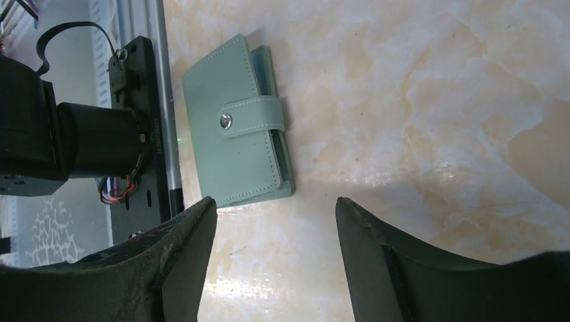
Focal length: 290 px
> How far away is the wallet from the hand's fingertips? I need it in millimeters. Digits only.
75
